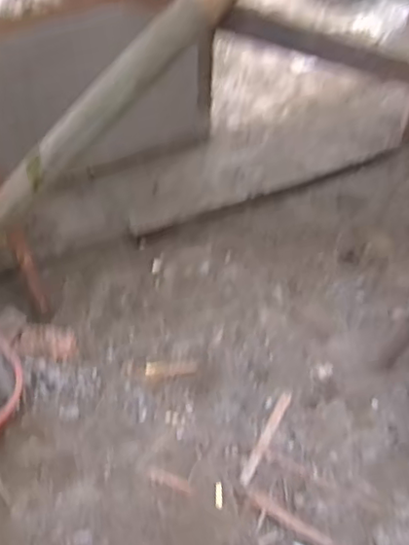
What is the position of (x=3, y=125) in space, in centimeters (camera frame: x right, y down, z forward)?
(-59.5, -43.1, 185.0)

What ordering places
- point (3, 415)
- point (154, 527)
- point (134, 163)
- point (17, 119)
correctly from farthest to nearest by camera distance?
1. point (134, 163)
2. point (17, 119)
3. point (3, 415)
4. point (154, 527)

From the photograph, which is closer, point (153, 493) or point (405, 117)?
point (153, 493)

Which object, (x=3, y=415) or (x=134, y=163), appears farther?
(x=134, y=163)

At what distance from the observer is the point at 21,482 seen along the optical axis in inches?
60.98

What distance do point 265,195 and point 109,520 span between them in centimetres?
115.3

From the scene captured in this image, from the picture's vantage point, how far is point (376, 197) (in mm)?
2142

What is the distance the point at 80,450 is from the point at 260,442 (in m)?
0.487

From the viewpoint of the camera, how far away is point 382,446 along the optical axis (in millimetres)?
1677

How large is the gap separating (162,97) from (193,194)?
311 mm

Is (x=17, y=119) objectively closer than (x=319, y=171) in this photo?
Yes

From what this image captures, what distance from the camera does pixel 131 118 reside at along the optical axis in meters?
2.031

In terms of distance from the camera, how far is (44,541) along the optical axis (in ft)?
4.771

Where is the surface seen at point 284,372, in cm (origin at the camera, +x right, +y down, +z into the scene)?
(22.4, 28.5, 177.8)

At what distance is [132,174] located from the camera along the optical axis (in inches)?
81.39

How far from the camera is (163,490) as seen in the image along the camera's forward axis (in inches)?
61.39

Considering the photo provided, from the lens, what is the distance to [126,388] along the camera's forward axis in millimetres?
1756

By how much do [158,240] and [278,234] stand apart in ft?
1.247

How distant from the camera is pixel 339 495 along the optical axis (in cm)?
158.2

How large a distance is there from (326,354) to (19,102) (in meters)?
1.150

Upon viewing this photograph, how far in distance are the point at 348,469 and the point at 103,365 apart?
73.3cm

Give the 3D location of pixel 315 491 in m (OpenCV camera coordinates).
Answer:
(0.283, 0.563, 1.578)

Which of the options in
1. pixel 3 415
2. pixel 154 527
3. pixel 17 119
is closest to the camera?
pixel 154 527
